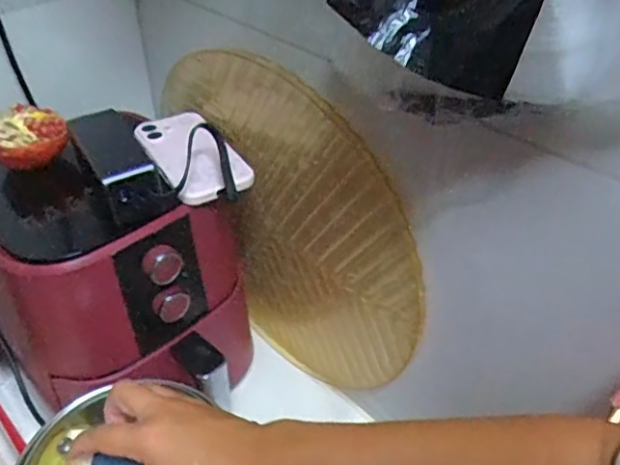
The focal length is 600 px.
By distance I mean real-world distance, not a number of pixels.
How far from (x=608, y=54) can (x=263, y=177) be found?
0.390m

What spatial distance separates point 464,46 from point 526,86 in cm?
4.0

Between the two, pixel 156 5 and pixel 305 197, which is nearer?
pixel 305 197

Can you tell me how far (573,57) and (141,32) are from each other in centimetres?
54.6

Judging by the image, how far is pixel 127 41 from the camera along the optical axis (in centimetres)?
70.9

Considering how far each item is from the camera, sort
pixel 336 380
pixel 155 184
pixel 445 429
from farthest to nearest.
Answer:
pixel 336 380, pixel 155 184, pixel 445 429

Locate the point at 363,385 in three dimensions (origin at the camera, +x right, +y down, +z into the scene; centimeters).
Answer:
(6.0, 17.3, 67.7)

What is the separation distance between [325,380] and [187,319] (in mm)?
214

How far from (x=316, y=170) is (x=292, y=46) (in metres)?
0.114

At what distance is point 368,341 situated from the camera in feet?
2.076

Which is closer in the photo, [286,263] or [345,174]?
[345,174]

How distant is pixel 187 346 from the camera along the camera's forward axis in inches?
23.51

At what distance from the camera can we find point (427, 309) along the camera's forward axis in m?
0.552

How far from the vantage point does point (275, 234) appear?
67.2 centimetres

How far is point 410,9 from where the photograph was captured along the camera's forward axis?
313mm

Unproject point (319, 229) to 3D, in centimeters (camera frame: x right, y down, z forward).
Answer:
(1.0, -0.3, 60.5)

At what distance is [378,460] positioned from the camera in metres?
0.372

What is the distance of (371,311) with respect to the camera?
1.980ft

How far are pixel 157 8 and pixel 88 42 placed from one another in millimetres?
91

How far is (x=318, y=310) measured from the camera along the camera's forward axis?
0.683 meters

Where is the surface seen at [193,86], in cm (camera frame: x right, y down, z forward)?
(-12.9, -16.1, 65.2)

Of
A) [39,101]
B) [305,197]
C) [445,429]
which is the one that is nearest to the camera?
[445,429]

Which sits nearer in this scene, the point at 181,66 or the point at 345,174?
the point at 345,174
